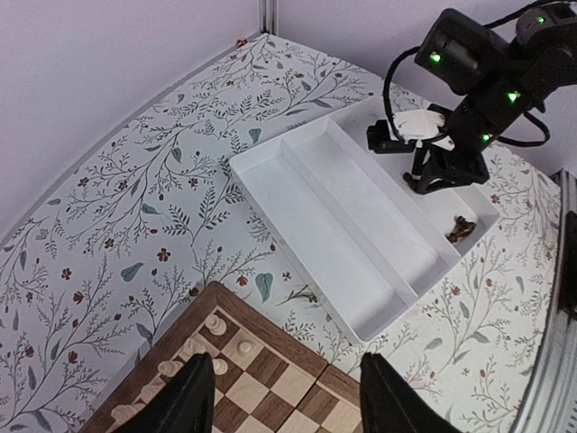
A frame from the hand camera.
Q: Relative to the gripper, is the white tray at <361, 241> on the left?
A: no
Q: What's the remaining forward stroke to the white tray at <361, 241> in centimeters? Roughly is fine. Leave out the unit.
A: 23
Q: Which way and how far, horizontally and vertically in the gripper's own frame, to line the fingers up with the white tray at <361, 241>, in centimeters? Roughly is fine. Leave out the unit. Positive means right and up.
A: [8, -9]
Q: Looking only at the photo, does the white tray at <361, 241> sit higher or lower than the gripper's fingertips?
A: higher
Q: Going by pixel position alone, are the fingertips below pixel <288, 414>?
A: no
